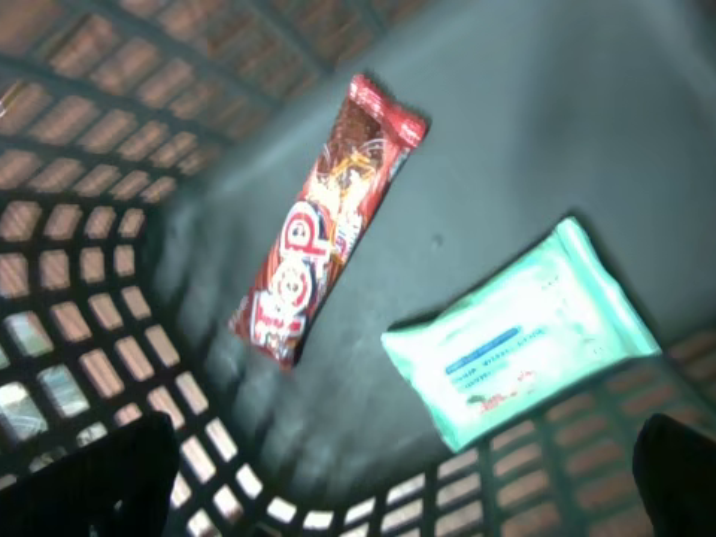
Which side of the fingers is the mint-green packet seen at (545, 327) on, and how far over? No need to be exact.
Answer:
right 8 cm
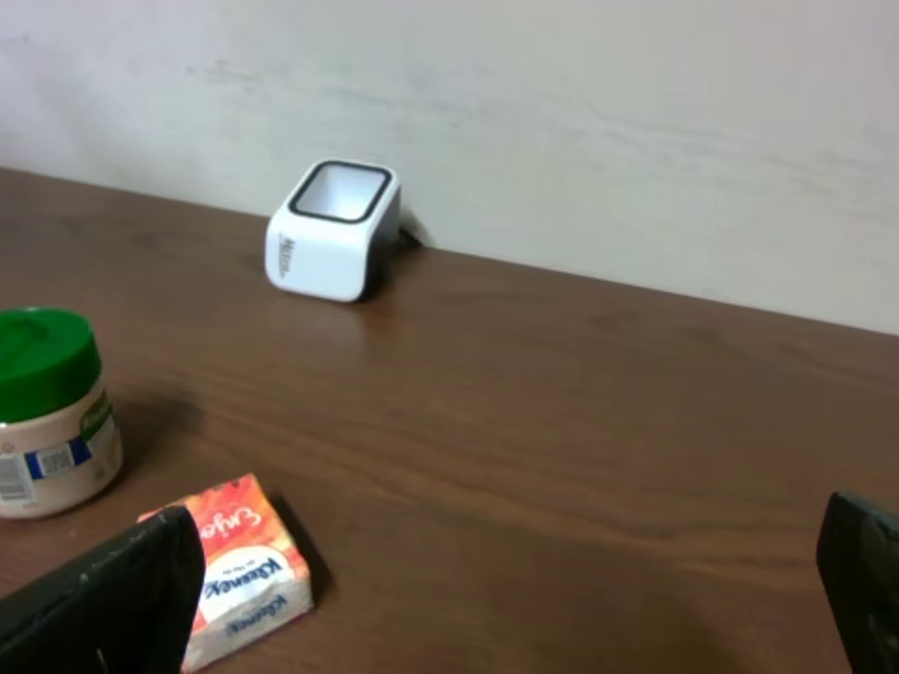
Which side of the fingers is the small jar seen at (10, 375) on, and how far over? No need to be exact.
Answer:
left 21 cm
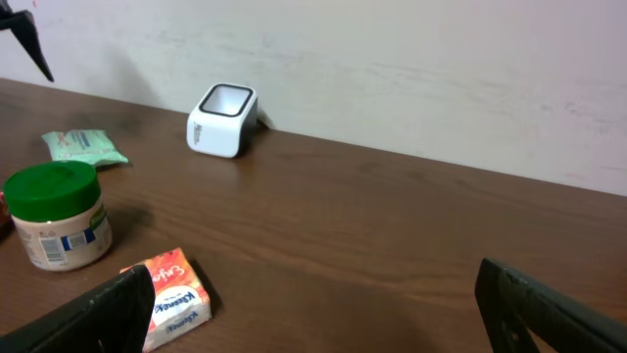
Which side of the fingers is the jar seen at (57, 212) on, and how far over? No need to be exact.
Answer:
left 21 cm
